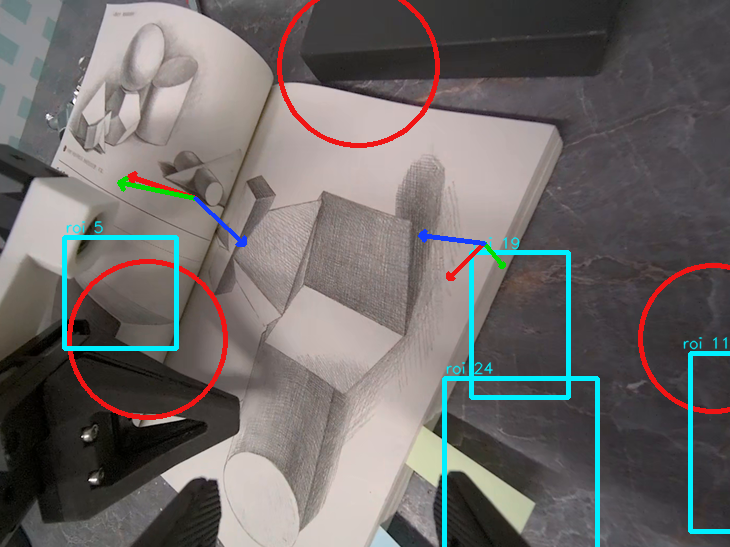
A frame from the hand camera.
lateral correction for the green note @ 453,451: right
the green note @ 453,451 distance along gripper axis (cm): 5.3
